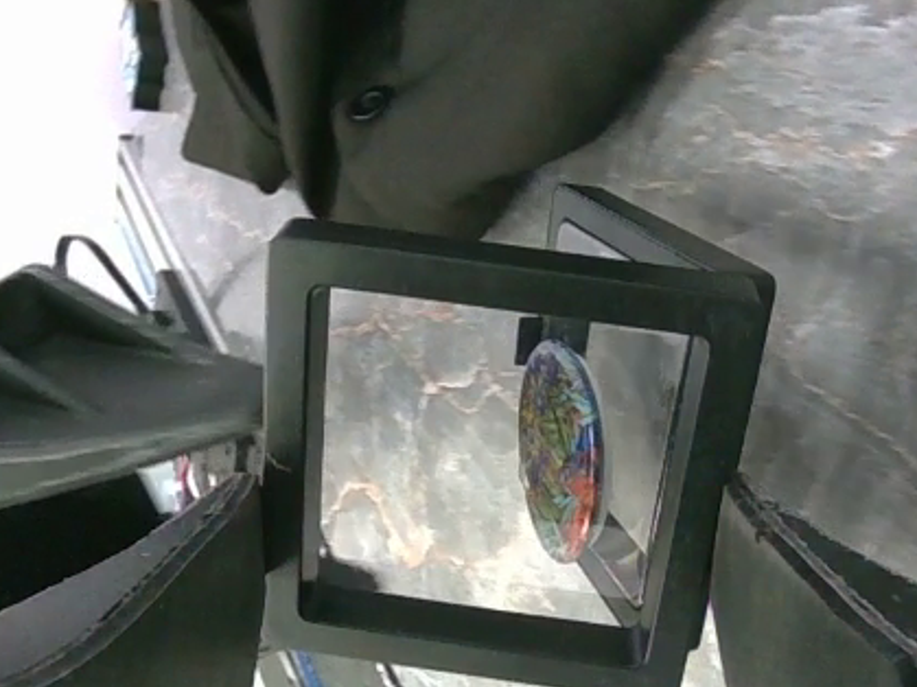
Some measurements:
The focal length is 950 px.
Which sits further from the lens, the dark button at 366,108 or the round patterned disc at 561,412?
dark button
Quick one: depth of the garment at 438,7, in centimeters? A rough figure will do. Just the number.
25
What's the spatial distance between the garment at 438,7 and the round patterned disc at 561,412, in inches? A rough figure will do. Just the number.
6
